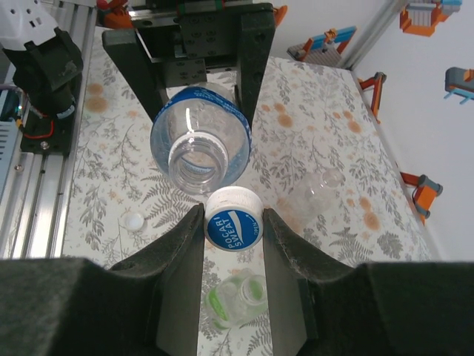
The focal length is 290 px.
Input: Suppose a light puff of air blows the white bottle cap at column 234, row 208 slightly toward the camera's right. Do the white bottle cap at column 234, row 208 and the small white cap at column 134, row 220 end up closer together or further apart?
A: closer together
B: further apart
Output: B: further apart
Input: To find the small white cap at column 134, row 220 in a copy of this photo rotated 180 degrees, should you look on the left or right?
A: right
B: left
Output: A: right
